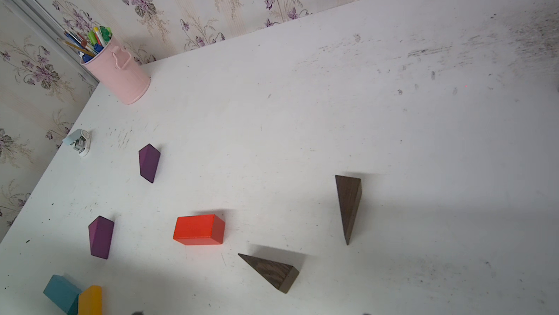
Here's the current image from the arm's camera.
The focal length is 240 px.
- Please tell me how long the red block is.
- 0.066 metres.
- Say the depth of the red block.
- 0.300 metres.
